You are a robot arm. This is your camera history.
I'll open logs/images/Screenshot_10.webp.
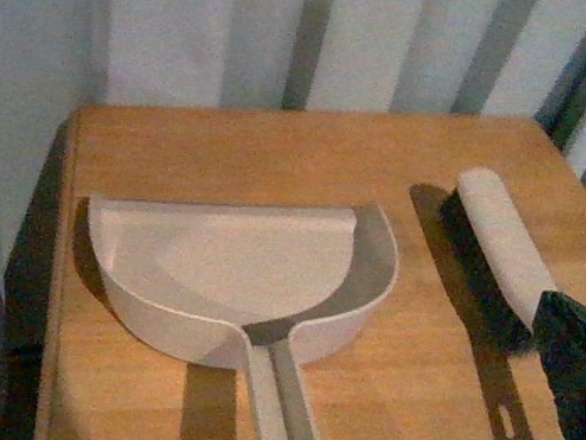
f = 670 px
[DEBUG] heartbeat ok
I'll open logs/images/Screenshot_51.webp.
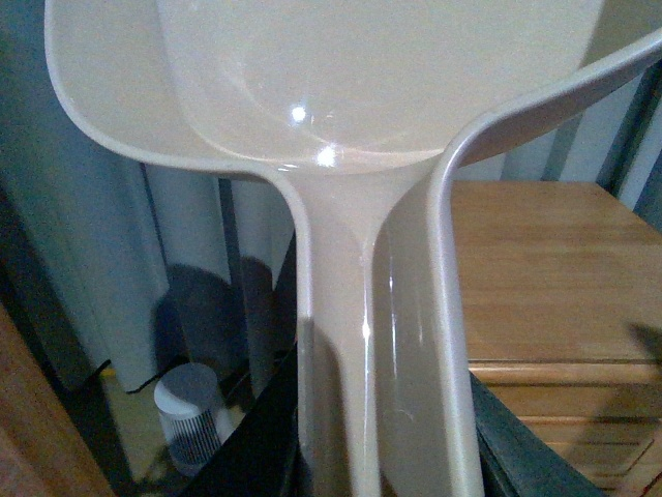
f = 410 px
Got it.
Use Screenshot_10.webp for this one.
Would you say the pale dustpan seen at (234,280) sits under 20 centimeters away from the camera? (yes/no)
no
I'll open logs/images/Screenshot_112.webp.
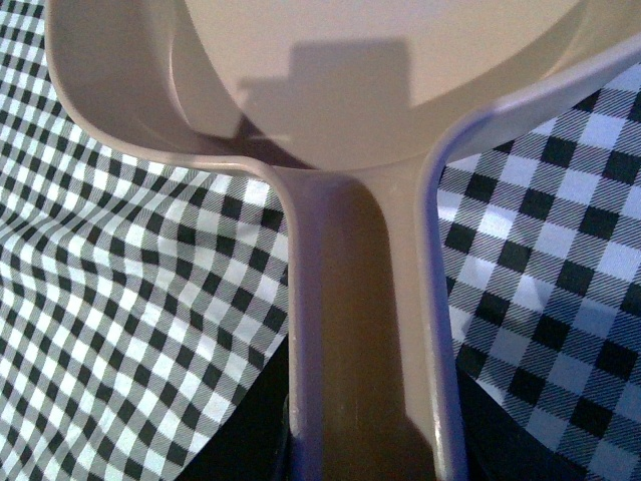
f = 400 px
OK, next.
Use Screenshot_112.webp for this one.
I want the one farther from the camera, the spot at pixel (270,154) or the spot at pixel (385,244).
the spot at pixel (270,154)
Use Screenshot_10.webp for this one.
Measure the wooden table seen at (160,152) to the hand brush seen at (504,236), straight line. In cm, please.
about 30 centimeters
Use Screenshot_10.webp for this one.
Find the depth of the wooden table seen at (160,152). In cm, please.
about 61 centimeters
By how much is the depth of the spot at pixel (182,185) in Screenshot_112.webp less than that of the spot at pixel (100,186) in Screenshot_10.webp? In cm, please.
34 centimeters
